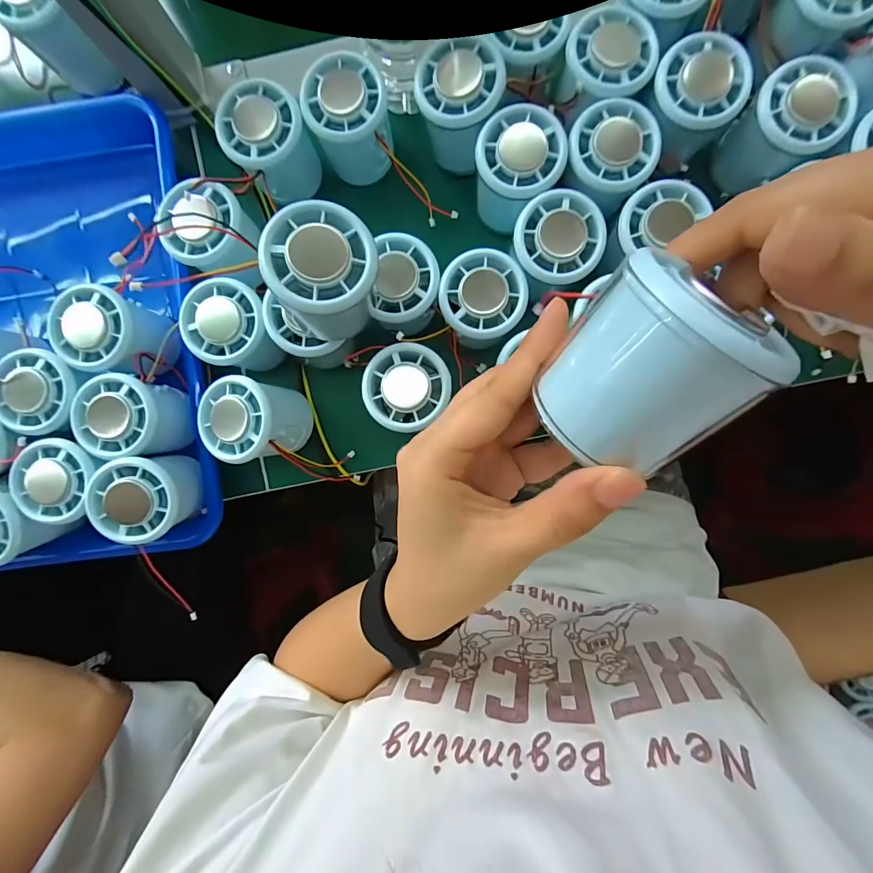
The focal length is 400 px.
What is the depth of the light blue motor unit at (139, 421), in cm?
28.5
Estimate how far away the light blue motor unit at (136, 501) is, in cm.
28.1
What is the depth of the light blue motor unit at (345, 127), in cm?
28.5
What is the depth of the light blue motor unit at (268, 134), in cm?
28.6
